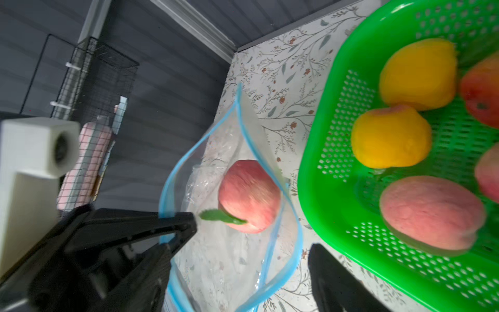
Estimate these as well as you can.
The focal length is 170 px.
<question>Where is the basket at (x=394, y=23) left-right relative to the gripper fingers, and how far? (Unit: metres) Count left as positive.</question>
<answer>-0.169</answer>
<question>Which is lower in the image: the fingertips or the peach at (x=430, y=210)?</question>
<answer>the fingertips</answer>
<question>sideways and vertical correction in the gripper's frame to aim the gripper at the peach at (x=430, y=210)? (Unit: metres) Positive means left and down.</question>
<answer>(-0.162, 0.021)</answer>
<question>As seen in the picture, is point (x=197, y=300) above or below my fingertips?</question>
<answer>below</answer>
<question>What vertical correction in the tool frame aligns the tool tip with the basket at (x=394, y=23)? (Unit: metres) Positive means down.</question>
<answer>-0.122</answer>
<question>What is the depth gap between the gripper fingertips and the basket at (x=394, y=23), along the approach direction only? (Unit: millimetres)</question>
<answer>175</answer>
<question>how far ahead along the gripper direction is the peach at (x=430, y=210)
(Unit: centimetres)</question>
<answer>5.3</answer>
